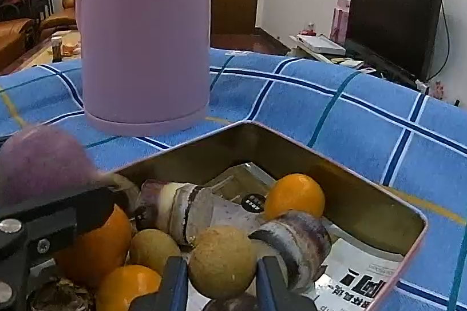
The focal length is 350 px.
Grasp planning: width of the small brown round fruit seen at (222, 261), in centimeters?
2.2 centimeters

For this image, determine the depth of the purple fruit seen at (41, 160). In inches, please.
4.7 inches

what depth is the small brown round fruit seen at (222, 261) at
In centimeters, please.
11.3 centimeters

